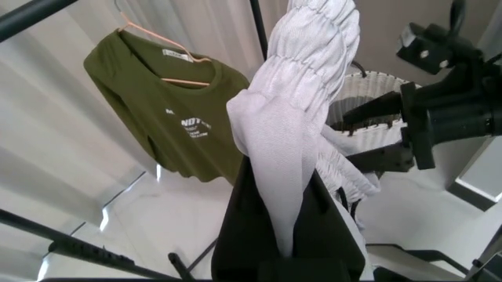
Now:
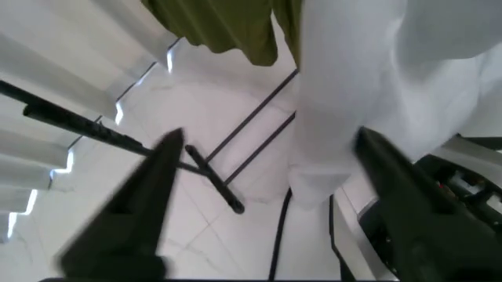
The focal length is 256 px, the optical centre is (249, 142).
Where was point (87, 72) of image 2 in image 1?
[82, 182]
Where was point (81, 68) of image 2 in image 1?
[77, 179]
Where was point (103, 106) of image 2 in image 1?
[92, 213]
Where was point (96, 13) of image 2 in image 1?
[101, 136]
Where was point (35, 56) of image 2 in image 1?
[40, 172]
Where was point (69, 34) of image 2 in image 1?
[75, 153]
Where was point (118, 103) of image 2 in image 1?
[105, 209]
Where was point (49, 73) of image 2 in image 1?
[48, 186]
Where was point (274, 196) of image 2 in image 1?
out of view
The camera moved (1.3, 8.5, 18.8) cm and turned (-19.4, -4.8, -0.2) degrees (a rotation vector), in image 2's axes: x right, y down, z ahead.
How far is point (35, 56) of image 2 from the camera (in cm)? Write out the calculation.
Match in image 1: (40, 172)
Lens distortion: small
Without the rotation = (40, 172) rotated by (19.4, 4.8, 0.2) degrees = (70, 84)
Disparity in x = 70 - 35 = 35 px
Pixels from centre = 70 - 249 = -179 px
Depth = (focal length * move right - pixels from centre * move ahead) / disparity = (256 * 1.3 - (-179) * 18.8) / 35 = (332.8 - (-3365.2)) / 35 = 3698 / 35 = 105.7 cm
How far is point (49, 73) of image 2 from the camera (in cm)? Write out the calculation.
Match in image 1: (48, 186)
Lens distortion: small
Without the rotation = (48, 186) rotated by (19.4, 4.8, 0.2) degrees = (81, 98)
Disparity in x = 81 - 49 = 32 px
Pixels from centre = 81 - 249 = -168 px
Depth = (focal length * move right - pixels from centre * move ahead) / disparity = (256 * 1.3 - (-168) * 18.8) / 32 = (332.8 - (-3158.4)) / 32 = 3491.2 / 32 = 109.1 cm
